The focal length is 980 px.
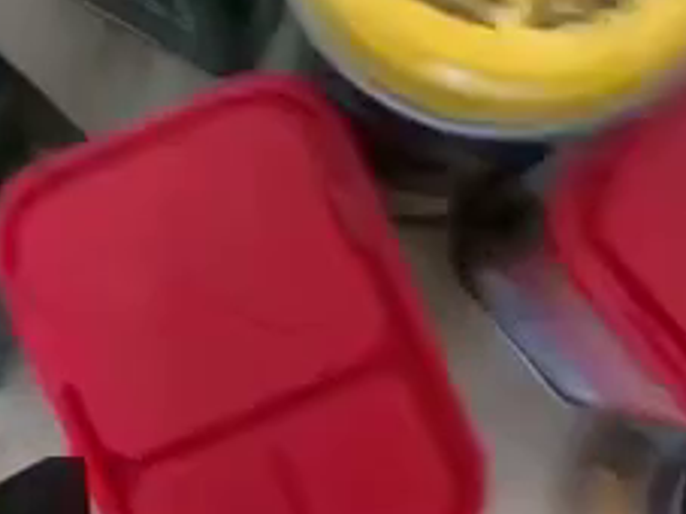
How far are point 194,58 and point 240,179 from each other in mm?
80

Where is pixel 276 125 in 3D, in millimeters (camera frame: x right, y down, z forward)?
(-8, -16, 123)

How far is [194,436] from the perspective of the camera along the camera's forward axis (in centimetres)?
11.9

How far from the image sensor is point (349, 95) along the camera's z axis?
121 mm

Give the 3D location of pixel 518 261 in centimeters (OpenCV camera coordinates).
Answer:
(2.6, 0.1, 15.1)

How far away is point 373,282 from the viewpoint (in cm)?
12.2

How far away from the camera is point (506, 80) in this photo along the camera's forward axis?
0.097m

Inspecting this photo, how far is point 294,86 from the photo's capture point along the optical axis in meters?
0.124

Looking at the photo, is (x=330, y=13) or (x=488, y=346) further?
(x=488, y=346)

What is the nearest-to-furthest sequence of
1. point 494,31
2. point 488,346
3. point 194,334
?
point 494,31
point 194,334
point 488,346

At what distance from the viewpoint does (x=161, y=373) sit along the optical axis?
0.120m

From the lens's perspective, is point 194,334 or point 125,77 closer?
point 194,334

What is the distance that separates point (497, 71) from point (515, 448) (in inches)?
4.77

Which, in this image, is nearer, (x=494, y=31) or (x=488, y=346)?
(x=494, y=31)

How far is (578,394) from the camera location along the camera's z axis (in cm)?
18.4

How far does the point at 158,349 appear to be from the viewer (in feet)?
0.394

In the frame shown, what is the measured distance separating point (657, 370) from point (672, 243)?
16 millimetres

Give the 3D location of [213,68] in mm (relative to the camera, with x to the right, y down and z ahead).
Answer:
(-26, -37, 195)

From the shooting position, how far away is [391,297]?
12.2 centimetres

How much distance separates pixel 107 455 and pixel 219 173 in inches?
1.48

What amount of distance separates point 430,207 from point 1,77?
0.098 metres

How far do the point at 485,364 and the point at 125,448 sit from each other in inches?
3.98

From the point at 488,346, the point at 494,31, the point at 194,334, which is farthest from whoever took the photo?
the point at 488,346
